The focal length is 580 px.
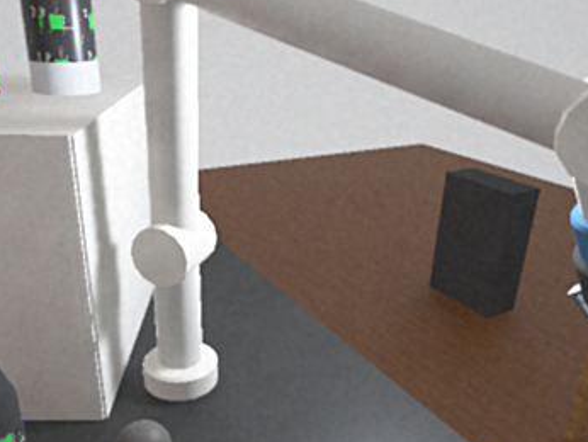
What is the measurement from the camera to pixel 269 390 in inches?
28.29

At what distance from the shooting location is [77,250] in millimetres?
578

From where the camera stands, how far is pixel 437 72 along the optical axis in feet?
1.53

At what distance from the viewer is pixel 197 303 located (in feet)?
2.24

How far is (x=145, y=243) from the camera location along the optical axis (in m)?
0.63

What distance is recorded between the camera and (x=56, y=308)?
1.962ft

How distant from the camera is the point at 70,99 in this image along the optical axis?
73.5 cm
